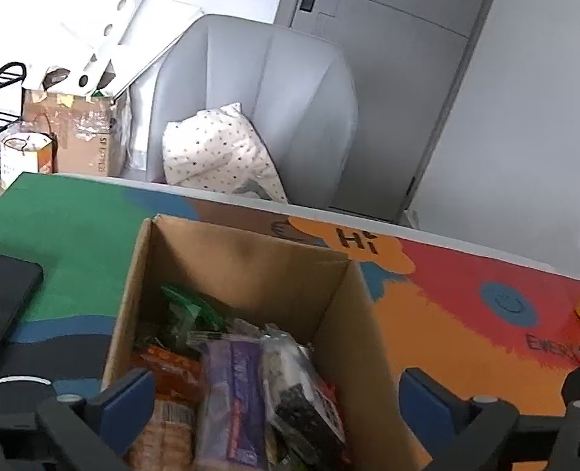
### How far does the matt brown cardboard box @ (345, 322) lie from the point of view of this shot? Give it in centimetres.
31.8cm

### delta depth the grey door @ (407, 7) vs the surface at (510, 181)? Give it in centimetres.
28.3cm

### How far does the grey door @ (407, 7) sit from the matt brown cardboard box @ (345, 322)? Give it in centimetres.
181.2cm

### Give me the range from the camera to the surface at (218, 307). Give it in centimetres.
34.4cm

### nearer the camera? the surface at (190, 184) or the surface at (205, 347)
The surface at (205, 347)

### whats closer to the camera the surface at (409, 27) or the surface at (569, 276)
The surface at (569, 276)

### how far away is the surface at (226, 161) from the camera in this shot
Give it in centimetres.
98.0cm

